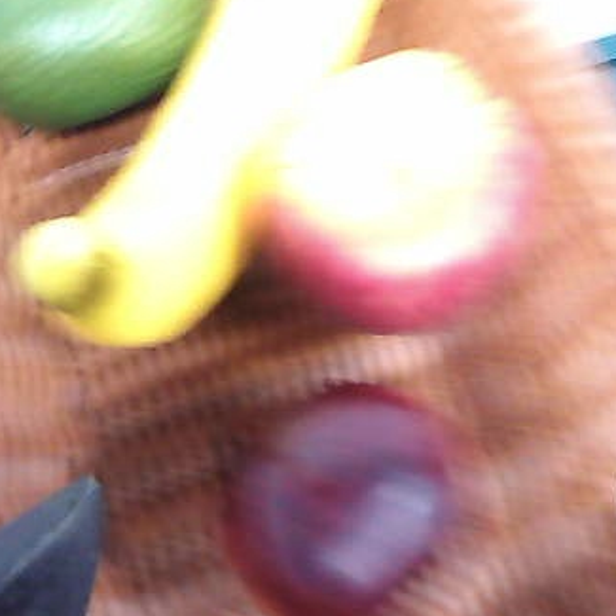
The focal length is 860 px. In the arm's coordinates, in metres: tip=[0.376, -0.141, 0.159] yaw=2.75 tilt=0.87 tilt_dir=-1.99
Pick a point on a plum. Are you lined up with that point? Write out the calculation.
Plum: at (342, 503)
Going straight down, the gripper lands at: (365, 589)
Offset right in the image ≈ -0.005 m
Offset up in the image ≈ 0.016 m
Image right, in the arm's axes = (cos(yaw), sin(yaw)) = (cos(2.75), sin(2.75)) = (-0.924, 0.382)
Image up, in the arm's axes = (-sin(yaw), cos(yaw)) = (-0.382, -0.924)
Move = offset right × image right + offset up × image up = -0.005 × (-0.924, 0.382) + 0.016 × (-0.382, -0.924) = (-0.001, -0.017) m
Goal = tip + move = (0.376, -0.141) + (-0.001, -0.017) = (0.375, -0.158) m
Distance to move = √((-0.001)² + (-0.017)²) = 0.017 m
Lined up (within 0.02 m)? 0.017 < 0.02, so yes
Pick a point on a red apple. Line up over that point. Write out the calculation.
Red apple: at (400, 196)
Going straight down, the gripper lands at: (365, 589)
Offset right in the image ≈ 0.009 m
Offset up in the image ≈ 0.086 m
Image right, in the arm's axes = (cos(yaw), sin(yaw)) = (cos(2.75), sin(2.75)) = (-0.924, 0.382)
Image up, in the arm's axes = (-sin(yaw), cos(yaw)) = (-0.382, -0.924)
Move = offset right × image right + offset up × image up = 0.009 × (-0.924, 0.382) + 0.086 × (-0.382, -0.924) = (-0.041, -0.076) m
Goal = tip + move = (0.376, -0.141) + (-0.041, -0.076) = (0.335, -0.217) m
Distance to move = √((-0.041)² + (-0.076)²) = 0.086 m
Lined up before moving (within 0.02 m)? 0.086 ≥ 0.02, so no
